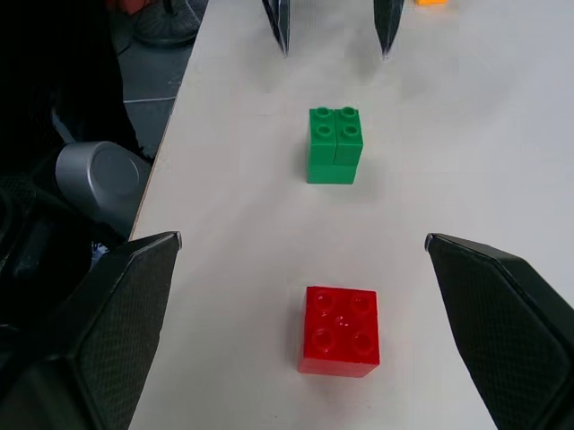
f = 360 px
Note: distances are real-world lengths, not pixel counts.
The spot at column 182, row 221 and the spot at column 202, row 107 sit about 10.7 centimetres from each other.
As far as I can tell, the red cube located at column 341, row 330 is 15.0 centimetres from the camera.
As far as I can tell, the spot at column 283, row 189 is 23.5 centimetres from the camera.
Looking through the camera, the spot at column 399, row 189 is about 23.5 centimetres away.
